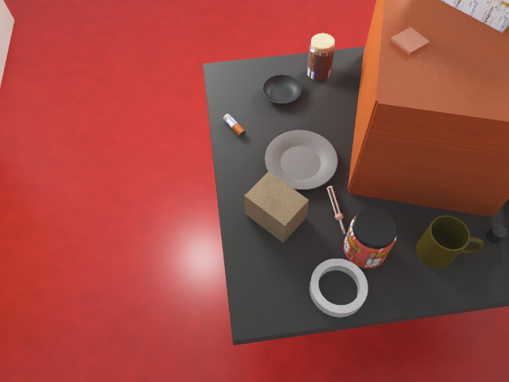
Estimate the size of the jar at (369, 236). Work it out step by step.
Real span ≈ 11.9 cm
Endpoints: (353, 264), (385, 211)
Span in the image = √((385 − 353)² + (264 − 211)²) = 62 px
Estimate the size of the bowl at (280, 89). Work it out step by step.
Real span ≈ 9.5 cm
Endpoints: (262, 89), (301, 89)
Span in the image = 301 − 262 = 39 px
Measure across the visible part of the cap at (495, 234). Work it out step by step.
Real span ≈ 3.7 cm
Endpoints: (489, 241), (503, 227)
Span in the image = √((503 − 489)² + (241 − 227)²) = 20 px
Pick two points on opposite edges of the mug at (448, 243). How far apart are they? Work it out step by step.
Real span ≈ 10.4 cm
Endpoints: (428, 266), (465, 225)
Span in the image = √((465 − 428)² + (266 − 225)²) = 55 px
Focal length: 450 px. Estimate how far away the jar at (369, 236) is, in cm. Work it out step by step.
Distance = focal length × real span ÷ span in the image = 450 × 11.9 ÷ 62 = 86.4 cm
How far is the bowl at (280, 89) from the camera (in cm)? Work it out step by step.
Distance = focal length × real span ÷ span in the image = 450 × 9.5 ÷ 39 = 109.6 cm
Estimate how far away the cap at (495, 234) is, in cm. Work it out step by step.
Distance = focal length × real span ÷ span in the image = 450 × 3.7 ÷ 20 = 83.2 cm
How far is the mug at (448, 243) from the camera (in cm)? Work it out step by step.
Distance = focal length × real span ÷ span in the image = 450 × 10.4 ÷ 55 = 85.1 cm
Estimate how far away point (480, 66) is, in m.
0.765
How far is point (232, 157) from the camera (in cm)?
101.6
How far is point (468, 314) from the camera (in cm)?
144.2
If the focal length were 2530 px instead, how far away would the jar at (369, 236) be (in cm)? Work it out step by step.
Distance = focal length × real span ÷ span in the image = 2530 × 11.9 ÷ 62 = 485.6 cm
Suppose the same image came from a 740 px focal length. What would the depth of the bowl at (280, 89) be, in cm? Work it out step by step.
Distance = focal length × real span ÷ span in the image = 740 × 9.5 ÷ 39 = 180.3 cm
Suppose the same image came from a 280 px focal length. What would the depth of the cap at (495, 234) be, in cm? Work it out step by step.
Distance = focal length × real span ÷ span in the image = 280 × 3.7 ÷ 20 = 51.8 cm
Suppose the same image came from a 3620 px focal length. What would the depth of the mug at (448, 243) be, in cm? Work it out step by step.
Distance = focal length × real span ÷ span in the image = 3620 × 10.4 ÷ 55 = 684.5 cm
